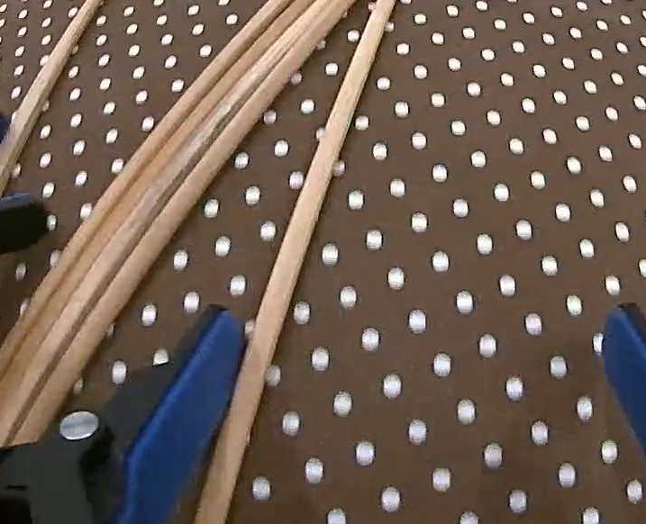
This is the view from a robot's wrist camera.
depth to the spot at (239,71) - 16.1 cm
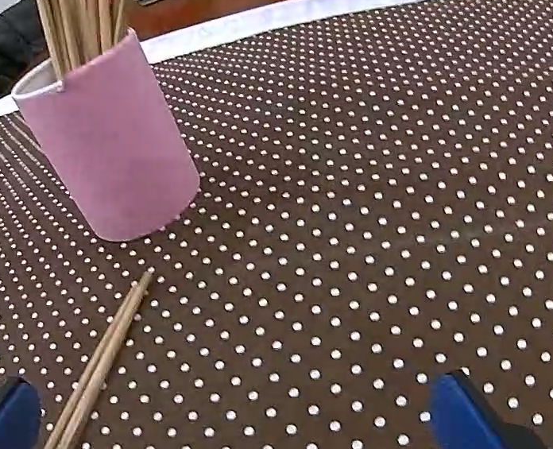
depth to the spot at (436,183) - 25.5 cm
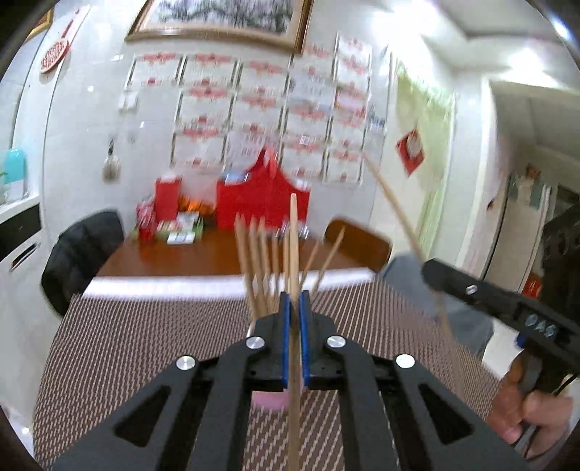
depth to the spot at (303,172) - 116.9 cm
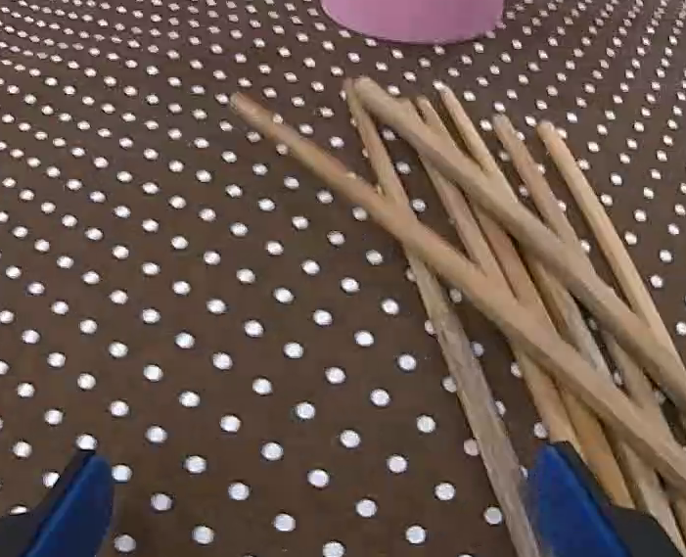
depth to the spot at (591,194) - 17.2 cm
